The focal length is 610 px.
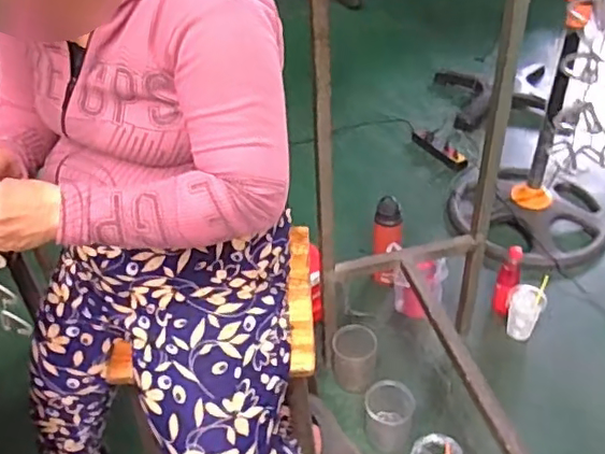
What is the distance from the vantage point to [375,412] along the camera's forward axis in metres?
1.459

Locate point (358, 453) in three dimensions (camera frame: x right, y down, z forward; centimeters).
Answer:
(9.9, 40.7, 113.7)

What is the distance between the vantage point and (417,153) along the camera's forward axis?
8.110ft

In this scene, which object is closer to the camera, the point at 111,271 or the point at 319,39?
the point at 111,271

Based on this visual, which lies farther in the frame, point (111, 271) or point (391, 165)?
point (391, 165)

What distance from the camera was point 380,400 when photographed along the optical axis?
144.4 centimetres

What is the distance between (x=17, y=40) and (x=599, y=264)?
1.794 m

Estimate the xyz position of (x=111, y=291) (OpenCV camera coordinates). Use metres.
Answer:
(-0.271, 0.089, 0.852)

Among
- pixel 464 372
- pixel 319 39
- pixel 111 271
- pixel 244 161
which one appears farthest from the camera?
pixel 464 372

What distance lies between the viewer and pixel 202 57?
2.040ft

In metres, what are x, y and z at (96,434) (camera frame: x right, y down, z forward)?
(-0.363, 0.360, 1.074)

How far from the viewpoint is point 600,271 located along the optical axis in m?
1.892

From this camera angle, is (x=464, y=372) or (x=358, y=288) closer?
(x=464, y=372)

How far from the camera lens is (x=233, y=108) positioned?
0.638m

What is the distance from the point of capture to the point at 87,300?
881 millimetres

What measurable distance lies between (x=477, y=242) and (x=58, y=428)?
1.015m

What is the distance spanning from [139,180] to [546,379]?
1.285m

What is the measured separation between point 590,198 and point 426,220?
56.7 centimetres

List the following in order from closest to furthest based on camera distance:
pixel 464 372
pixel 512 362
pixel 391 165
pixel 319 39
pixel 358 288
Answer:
pixel 319 39 → pixel 464 372 → pixel 512 362 → pixel 358 288 → pixel 391 165

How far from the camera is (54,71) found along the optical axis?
74.6 cm

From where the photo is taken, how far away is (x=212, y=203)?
0.653m

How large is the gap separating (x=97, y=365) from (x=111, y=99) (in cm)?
43.6

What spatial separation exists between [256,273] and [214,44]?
1.093 ft
